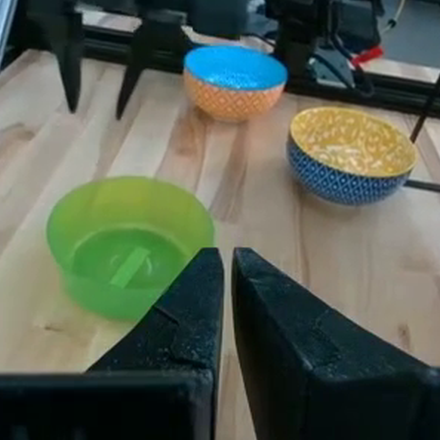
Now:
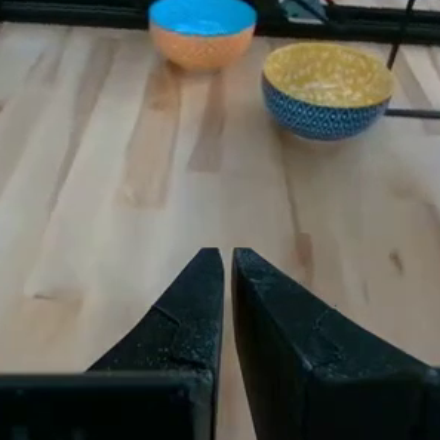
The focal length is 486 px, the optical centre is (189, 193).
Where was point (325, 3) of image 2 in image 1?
[353, 69]
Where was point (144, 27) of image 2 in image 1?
[178, 72]
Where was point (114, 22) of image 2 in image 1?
[149, 64]
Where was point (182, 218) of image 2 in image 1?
hidden
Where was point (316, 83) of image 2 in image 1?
[339, 147]
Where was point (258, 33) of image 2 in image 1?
[286, 90]
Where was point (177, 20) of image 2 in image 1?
[210, 70]
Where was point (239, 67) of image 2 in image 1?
[265, 121]
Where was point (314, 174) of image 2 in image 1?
[329, 236]
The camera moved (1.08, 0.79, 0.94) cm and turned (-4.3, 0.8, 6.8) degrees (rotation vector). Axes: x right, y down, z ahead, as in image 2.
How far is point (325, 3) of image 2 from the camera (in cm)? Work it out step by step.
In image 1: (353, 69)
Lens distortion: small
Corrected for the turn = (353, 69) rotated by (4.3, -0.8, -6.8) degrees = (331, 11)
Parallax in y = 11 - 3 = 8 px, too small to triangulate
Depth ≈ 63.5 cm
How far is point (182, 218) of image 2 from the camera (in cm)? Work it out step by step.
In image 1: hidden, so can't triangulate
Depth ≈ 37.3 cm
